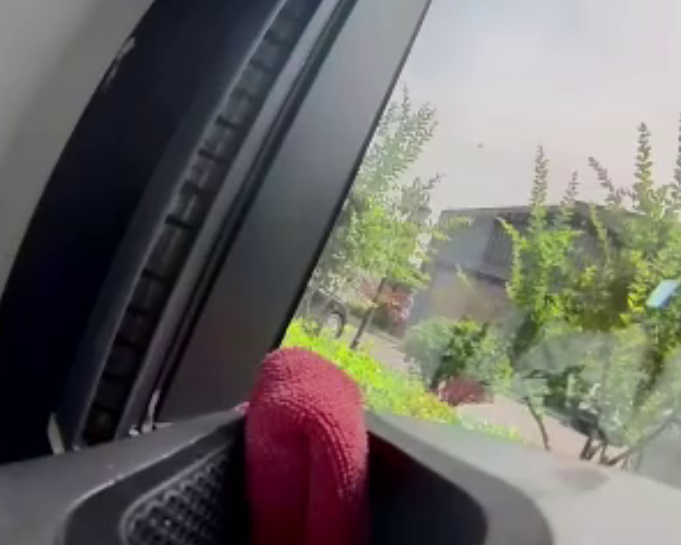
Prompt: Checking: how far is the spot at pixel (368,543) from my camera right now (centimetres)? Round it.
Response: 8

Prompt: Could you tell me how far apart the spot at pixel (218,271) and the cloth @ (296,536) really are (centimetres)? Round it.
Response: 10

Prompt: Along the viewing direction, how far away is the cloth @ (296,536) (centimetres)? Round it.
Response: 8

